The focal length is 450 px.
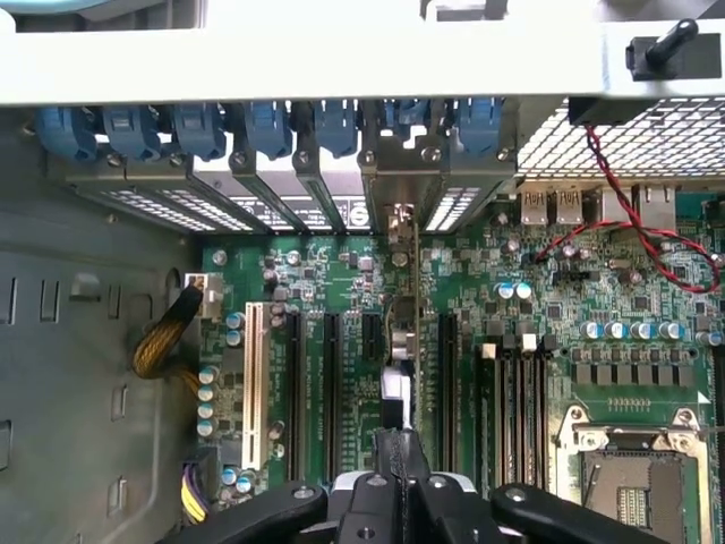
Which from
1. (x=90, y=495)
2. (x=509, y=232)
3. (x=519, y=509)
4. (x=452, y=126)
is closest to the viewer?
(x=519, y=509)

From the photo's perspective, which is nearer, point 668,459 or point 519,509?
point 519,509

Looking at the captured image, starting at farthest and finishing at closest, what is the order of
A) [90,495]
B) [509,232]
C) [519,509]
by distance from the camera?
[509,232] > [90,495] > [519,509]

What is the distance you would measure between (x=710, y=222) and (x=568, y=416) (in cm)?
12.9

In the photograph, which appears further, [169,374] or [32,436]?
[169,374]

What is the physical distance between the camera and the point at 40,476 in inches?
5.67

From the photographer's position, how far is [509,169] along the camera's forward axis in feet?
0.45

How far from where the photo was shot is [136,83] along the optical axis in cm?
9.9

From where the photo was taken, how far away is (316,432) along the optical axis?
24.1cm

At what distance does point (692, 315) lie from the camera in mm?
235

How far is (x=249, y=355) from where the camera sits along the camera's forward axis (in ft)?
0.77

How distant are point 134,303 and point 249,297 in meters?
0.06

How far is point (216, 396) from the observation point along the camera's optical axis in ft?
0.80

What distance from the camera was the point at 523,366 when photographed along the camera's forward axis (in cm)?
23.4

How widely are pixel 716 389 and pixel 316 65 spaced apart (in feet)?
0.85

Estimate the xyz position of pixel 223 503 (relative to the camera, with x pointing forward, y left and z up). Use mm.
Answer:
(237, 74, -121)

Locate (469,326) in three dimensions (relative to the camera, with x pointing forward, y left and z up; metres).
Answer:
(0.241, -0.058, -0.027)

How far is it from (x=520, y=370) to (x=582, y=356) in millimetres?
35

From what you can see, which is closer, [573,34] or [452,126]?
[573,34]

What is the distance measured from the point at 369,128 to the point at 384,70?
1.62 inches

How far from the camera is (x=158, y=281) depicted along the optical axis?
21.9cm

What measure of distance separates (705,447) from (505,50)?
0.24m

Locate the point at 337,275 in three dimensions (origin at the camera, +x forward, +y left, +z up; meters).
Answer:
(0.247, 0.014, 0.001)
